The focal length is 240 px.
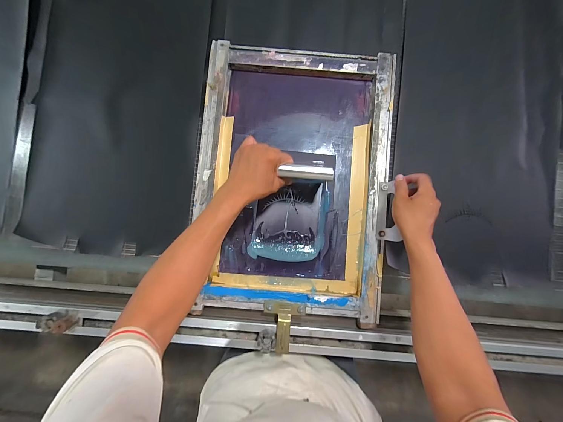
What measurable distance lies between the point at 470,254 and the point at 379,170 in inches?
10.47

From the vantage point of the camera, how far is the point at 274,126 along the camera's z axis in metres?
0.531

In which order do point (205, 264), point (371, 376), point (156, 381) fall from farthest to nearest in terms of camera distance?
point (371, 376) → point (205, 264) → point (156, 381)

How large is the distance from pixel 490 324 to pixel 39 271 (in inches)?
39.64

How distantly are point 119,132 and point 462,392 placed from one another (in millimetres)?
736

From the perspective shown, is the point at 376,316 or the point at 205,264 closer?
the point at 205,264

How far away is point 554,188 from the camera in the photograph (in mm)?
527

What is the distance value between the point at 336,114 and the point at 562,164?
508 mm

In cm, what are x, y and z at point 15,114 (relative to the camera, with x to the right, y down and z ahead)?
(-59.3, -21.5, 53.0)

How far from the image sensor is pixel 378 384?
4.104 feet

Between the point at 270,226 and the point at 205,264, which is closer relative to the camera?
the point at 205,264

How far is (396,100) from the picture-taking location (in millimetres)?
519

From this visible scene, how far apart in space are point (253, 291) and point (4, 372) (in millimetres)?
1684

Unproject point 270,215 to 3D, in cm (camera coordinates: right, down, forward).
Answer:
(-2.4, 0.9, 51.7)

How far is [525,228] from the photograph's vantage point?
519 millimetres

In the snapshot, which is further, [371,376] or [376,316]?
[371,376]

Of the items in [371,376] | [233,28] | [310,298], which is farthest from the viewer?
[371,376]

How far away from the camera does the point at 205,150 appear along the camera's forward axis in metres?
0.503

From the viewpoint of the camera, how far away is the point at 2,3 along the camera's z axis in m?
0.522

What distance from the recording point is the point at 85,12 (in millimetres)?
530

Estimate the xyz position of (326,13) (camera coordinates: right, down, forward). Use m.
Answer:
(0.100, -0.436, 0.525)

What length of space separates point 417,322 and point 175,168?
1.808 ft

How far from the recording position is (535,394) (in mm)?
1292
